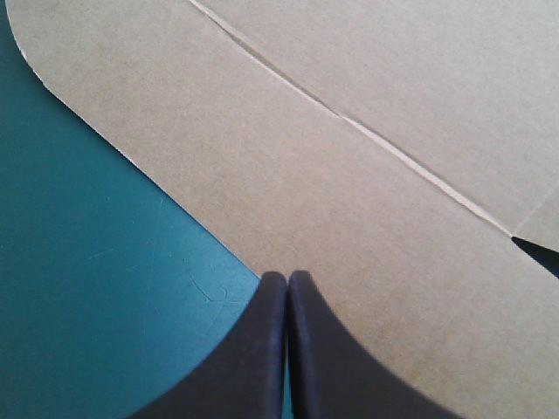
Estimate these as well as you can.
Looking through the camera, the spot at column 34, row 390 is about 0.22 m away.
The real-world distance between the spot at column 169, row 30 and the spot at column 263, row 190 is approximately 0.13 m.
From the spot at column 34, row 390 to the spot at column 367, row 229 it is 0.19 m.
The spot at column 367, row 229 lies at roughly 0.24 m from the camera.
